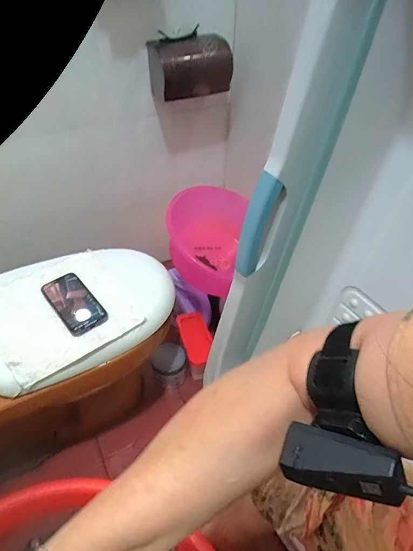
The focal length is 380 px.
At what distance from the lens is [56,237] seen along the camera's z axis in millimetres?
1333

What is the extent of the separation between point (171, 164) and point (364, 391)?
1.150 meters

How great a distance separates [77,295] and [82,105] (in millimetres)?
650

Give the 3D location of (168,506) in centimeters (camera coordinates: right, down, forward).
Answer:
(-2.6, 15.6, 25.9)

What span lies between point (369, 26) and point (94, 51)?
811 millimetres

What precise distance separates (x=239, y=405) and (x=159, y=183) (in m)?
1.145

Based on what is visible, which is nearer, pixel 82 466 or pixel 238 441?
pixel 238 441

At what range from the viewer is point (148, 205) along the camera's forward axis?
1.387 meters

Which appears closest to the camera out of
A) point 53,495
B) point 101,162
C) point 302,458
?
point 302,458

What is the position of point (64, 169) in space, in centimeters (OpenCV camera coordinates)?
(-45.9, -34.4, 124.6)

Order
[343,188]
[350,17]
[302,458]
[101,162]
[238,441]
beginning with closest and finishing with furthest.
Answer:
[302,458]
[238,441]
[350,17]
[343,188]
[101,162]

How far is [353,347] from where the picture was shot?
0.259 metres

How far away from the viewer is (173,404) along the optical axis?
1.077 metres

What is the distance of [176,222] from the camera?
3.777 ft

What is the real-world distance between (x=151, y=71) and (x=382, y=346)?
1.074m

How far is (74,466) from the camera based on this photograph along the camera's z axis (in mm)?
950

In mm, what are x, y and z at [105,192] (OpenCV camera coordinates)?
(-349, -287, 1324)

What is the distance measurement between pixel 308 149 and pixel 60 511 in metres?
0.778

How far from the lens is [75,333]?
0.746 meters

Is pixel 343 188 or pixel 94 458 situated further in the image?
pixel 94 458

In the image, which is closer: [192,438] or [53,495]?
[192,438]

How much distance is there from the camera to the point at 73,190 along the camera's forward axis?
4.239 ft

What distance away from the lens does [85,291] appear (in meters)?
0.807
